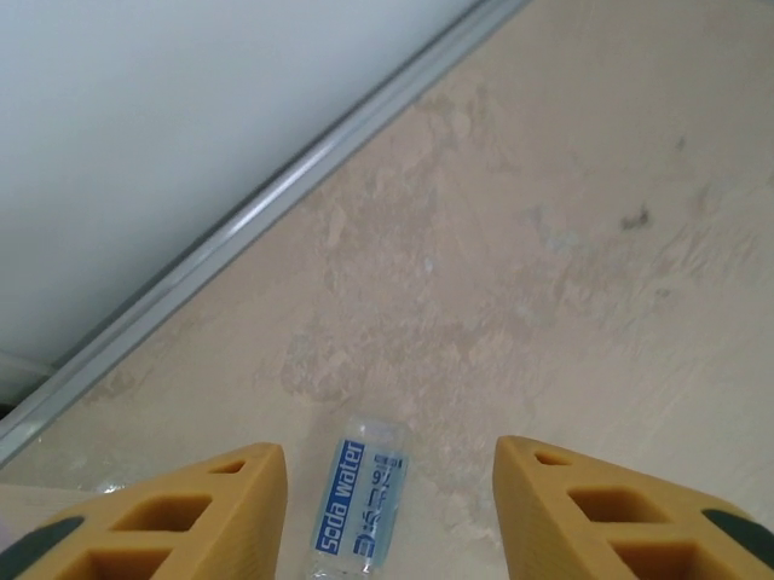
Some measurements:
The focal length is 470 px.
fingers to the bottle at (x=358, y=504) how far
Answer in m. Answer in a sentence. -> It measures 0.264 m.
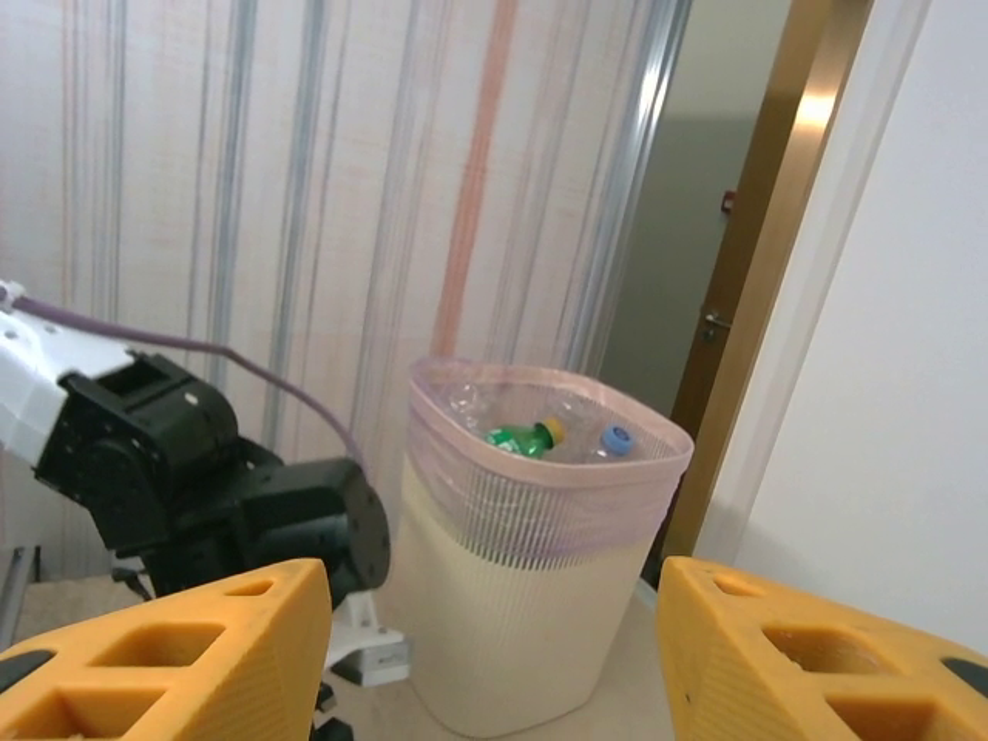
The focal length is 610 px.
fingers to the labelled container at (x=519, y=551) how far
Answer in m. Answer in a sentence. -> It measures 0.432 m.
